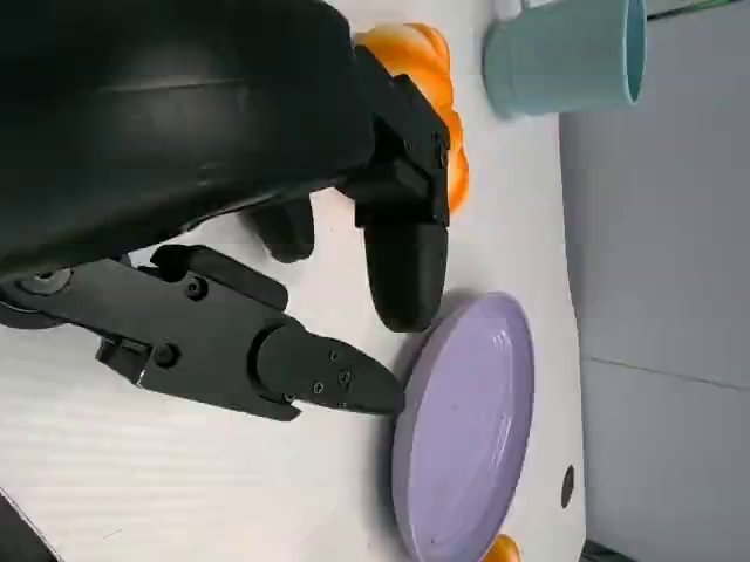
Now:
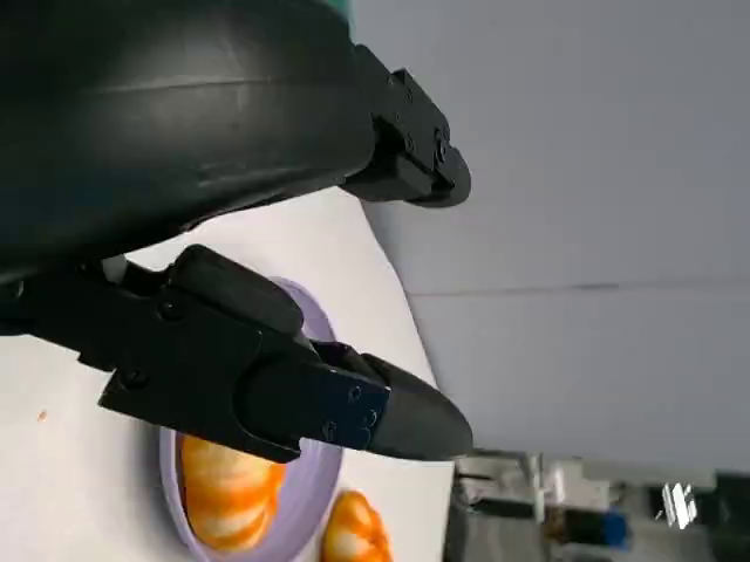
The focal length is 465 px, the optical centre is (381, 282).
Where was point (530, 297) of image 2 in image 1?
[730, 399]
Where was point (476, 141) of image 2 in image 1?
[726, 217]
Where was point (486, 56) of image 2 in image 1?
out of view
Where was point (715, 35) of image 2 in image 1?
out of view
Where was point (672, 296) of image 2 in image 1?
out of view
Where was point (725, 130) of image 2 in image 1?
out of view
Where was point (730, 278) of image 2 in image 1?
out of view
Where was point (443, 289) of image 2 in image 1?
[626, 360]
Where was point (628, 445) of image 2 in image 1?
out of view
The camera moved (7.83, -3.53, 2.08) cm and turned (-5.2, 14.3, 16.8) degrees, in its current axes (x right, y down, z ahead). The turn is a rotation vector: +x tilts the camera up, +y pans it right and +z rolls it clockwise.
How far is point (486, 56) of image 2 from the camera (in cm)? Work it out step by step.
Same point in image 1: out of view, so can't triangulate
Depth ≈ 40.5 cm
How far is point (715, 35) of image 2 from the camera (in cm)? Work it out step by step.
Same point in image 1: out of view, so can't triangulate
Depth ≈ 35.2 cm
